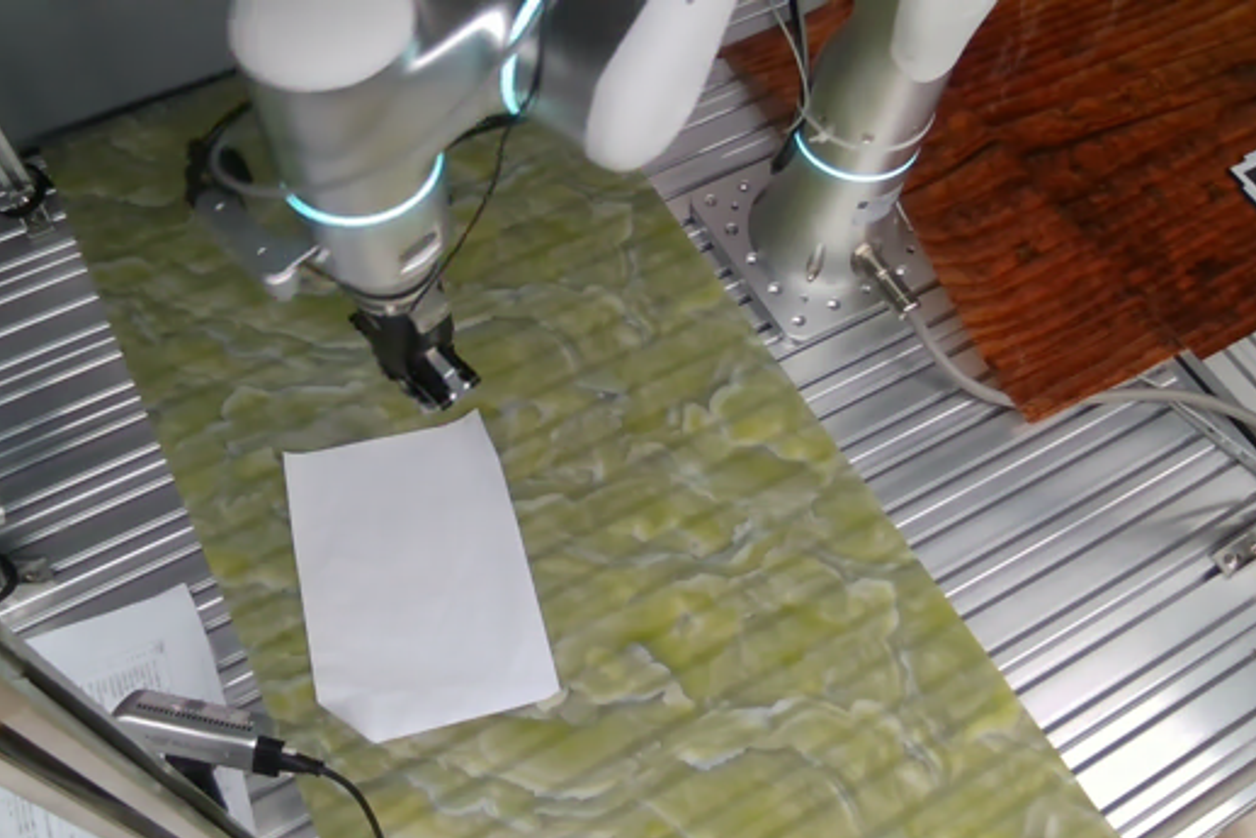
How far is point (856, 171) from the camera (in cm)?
107.1
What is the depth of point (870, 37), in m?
0.95
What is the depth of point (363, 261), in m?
0.70
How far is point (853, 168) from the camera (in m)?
1.07
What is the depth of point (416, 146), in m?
0.64
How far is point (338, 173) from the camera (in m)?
0.63
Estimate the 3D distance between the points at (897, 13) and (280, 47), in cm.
55.4
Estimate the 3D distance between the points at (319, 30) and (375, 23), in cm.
2.9
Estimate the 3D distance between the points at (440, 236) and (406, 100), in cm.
13.6
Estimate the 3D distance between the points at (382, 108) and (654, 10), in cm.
15.3
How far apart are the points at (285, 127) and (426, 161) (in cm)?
9.1
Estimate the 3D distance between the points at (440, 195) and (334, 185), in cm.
8.6
